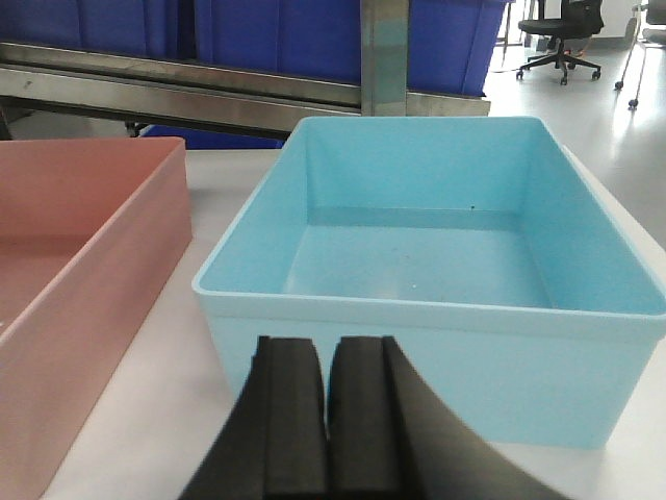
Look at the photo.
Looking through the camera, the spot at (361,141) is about 541 millimetres away.
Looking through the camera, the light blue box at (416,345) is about 276 millimetres away.
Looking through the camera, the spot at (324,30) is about 768 millimetres away.
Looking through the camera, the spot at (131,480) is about 301 millimetres away.
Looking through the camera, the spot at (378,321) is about 272 millimetres away.
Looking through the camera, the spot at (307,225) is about 545 millimetres away.
